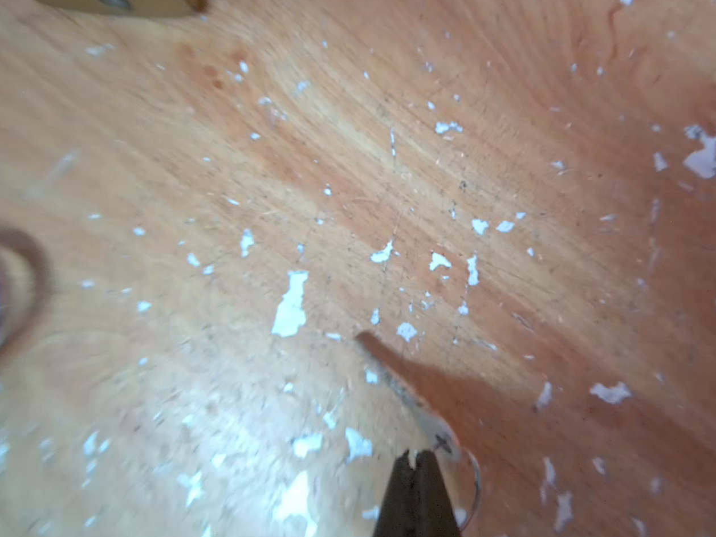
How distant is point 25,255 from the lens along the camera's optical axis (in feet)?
0.48

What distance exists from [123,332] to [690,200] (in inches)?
7.39

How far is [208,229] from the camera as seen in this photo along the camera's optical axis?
13.6 cm

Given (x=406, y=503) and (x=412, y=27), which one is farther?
(x=412, y=27)

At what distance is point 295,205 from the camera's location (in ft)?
0.43

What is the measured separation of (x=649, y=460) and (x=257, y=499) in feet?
0.39

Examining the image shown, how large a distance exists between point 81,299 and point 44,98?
0.07m

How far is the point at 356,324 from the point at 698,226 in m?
0.11

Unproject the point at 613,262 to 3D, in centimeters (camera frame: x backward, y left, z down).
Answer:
(-11.1, -8.2, -0.2)

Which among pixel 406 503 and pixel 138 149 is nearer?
pixel 406 503

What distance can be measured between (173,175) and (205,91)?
0.097 ft

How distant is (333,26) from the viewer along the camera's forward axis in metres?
0.14

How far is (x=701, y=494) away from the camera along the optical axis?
0.334 feet

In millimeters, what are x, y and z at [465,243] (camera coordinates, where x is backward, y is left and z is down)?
(-120, -35, -8)

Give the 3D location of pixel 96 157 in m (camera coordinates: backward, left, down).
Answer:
(-0.145, 0.088, -0.036)

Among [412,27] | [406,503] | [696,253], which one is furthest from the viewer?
[412,27]

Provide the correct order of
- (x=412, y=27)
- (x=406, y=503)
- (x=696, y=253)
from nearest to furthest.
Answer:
(x=406, y=503) → (x=696, y=253) → (x=412, y=27)

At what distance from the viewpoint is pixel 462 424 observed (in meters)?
0.12

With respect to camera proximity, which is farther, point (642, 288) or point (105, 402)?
point (105, 402)

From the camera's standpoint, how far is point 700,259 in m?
0.11

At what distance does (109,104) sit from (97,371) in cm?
8.5

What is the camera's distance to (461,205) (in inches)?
4.78

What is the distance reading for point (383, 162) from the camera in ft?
0.42
